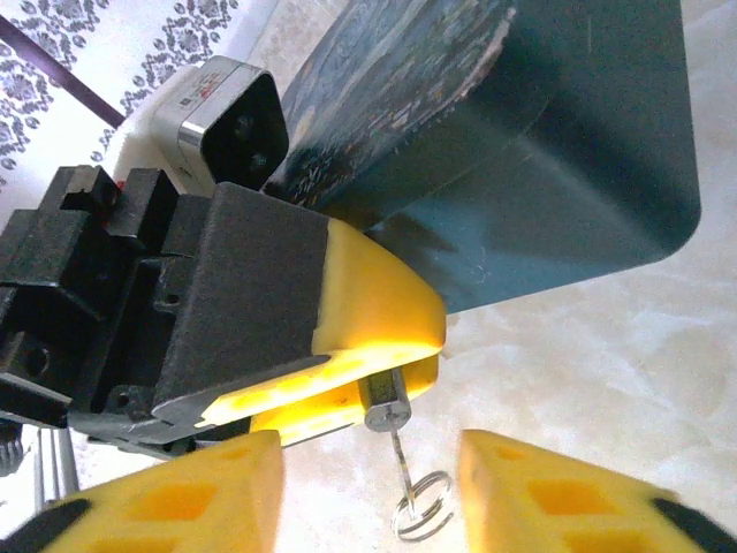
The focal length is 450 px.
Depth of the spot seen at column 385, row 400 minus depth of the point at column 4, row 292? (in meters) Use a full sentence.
The depth of the spot seen at column 385, row 400 minus the depth of the point at column 4, row 292 comes out to 0.028 m.

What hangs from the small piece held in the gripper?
A wire with metal rings

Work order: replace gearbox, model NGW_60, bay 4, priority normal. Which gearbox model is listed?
NGW_60

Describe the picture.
A black robot gripper with yellow tips holds a small metal piece with rings dangling from it, beside a large dark green rounded object on a pale marbled surface.

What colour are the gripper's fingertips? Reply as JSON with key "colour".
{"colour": "yellow"}

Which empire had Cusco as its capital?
The Inca Empire

